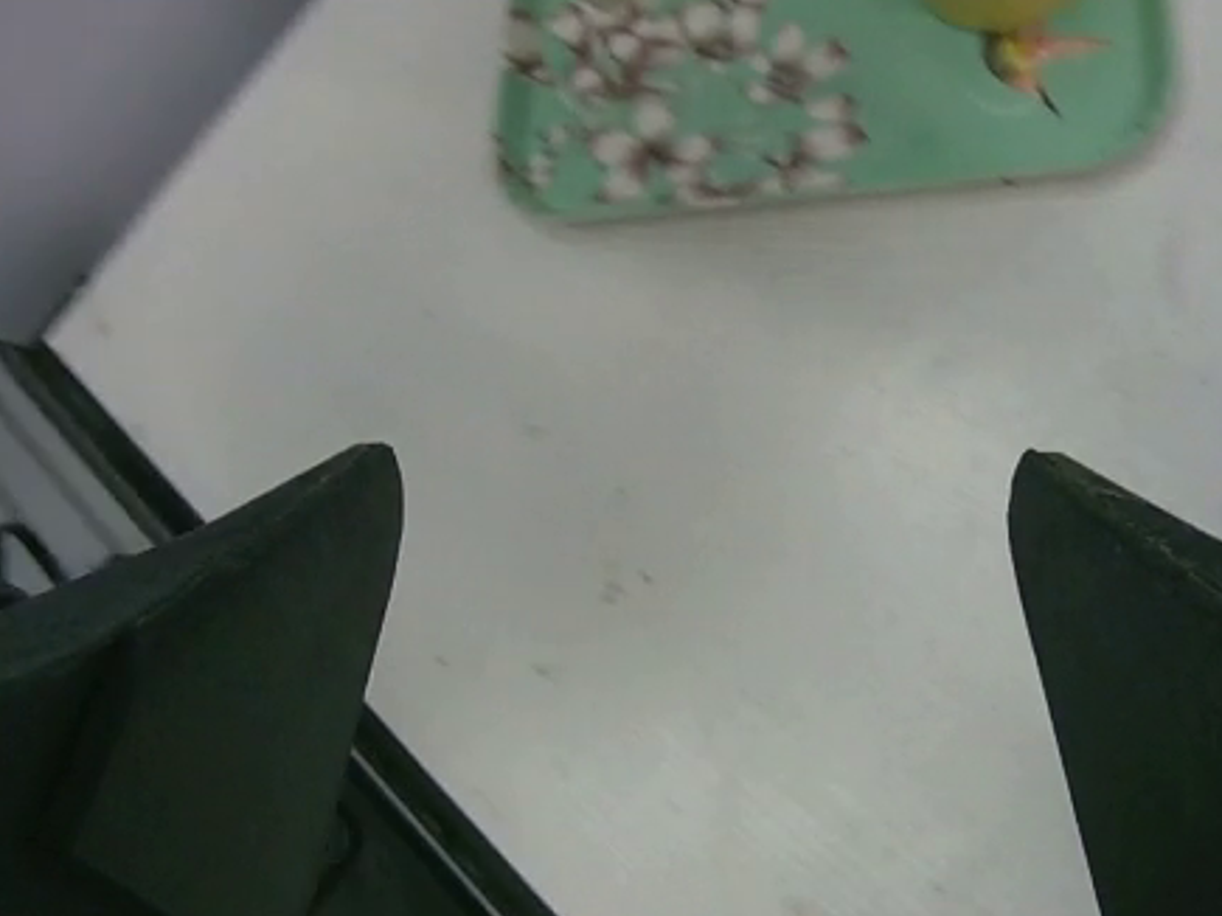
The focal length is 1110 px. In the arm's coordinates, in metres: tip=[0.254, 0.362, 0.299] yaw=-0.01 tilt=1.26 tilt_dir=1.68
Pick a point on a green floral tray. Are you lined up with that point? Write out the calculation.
Green floral tray: pixel (779, 66)
Spot straight below the gripper: (986, 656)
Error right in the picture ≈ -0.072 m
Error up in the picture ≈ 0.262 m
Picture right, in the arm's axes = (cos(yaw), sin(yaw)) = (cos(-0.01), sin(-0.01)) = (1.000, -0.010)
Picture up, in the arm's axes = (-sin(yaw), cos(yaw)) = (0.010, 1.000)
Move = error right × picture right + error up × picture up = -0.072 × (1.000, -0.010) + 0.262 × (0.010, 1.000) = (-0.069, 0.263) m
Goal = tip + move = (0.254, 0.362) + (-0.069, 0.263) = (0.185, 0.625) m
Distance to move = √((-0.069)² + 0.263²) = 0.272 m
Lined up (within 0.02 m)? 0.272 ≥ 0.02, so no
